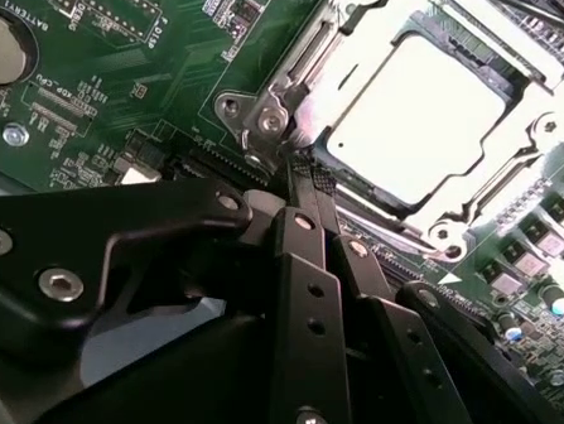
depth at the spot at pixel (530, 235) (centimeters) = 18
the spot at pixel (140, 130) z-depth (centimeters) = 16
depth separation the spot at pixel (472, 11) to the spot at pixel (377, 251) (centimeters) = 4
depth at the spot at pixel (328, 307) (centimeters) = 9
